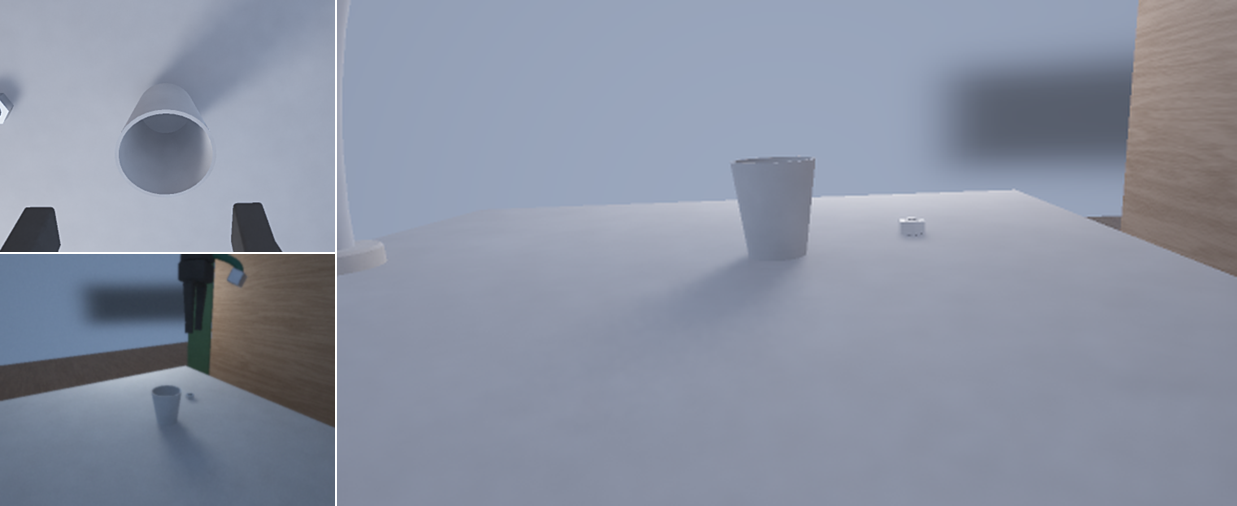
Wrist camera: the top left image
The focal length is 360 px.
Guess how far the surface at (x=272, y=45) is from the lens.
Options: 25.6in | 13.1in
13.1in
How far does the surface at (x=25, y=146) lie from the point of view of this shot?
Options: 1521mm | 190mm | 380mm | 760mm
380mm
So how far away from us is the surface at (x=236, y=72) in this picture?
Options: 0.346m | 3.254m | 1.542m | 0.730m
0.346m
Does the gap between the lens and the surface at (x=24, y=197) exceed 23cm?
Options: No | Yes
Yes
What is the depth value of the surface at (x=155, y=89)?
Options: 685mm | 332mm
332mm
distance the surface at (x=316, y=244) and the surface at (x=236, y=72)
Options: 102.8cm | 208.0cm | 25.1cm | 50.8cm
25.1cm
